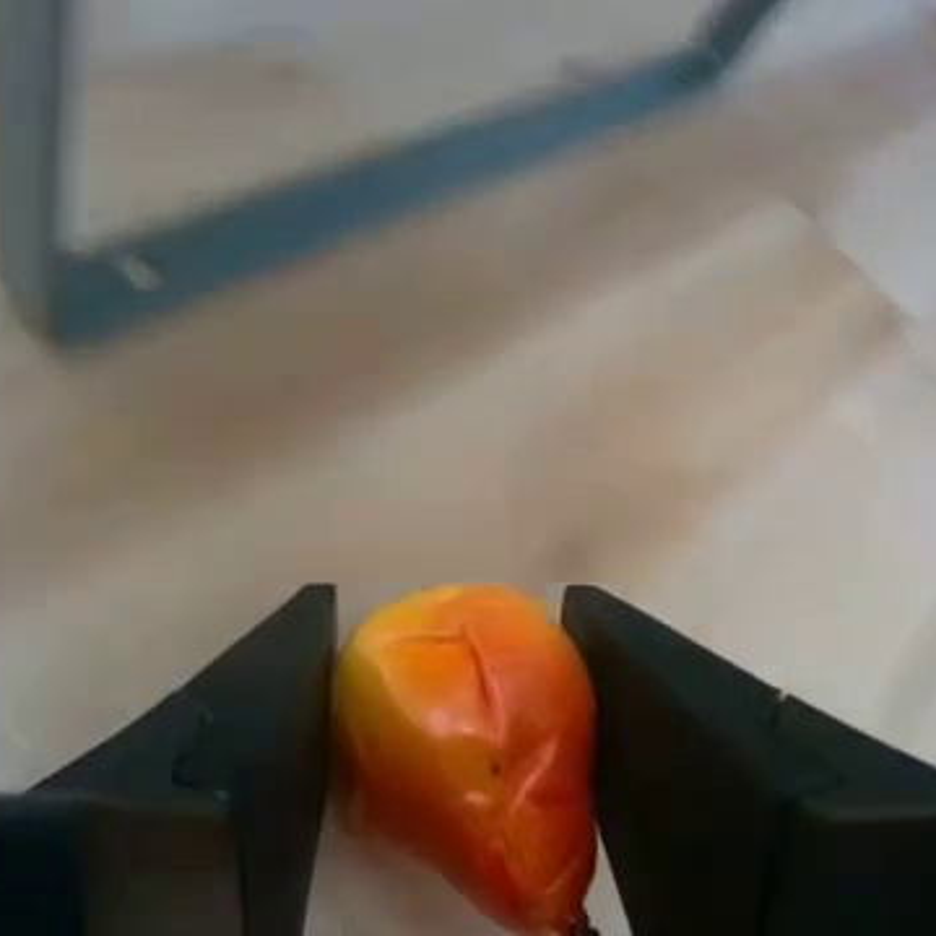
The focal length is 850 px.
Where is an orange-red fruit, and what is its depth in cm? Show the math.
Location: (464, 690)
Endpoints: (341, 759), (591, 759)
Apparent span = 591 - 341 = 250 px
Real span: about 2.6 cm
Depth = focal length * real span / apparent span = 850 * 2.6 / 250 = 8.8 cm
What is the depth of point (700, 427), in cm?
15.9
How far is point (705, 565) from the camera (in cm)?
14.2
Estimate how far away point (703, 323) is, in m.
0.176
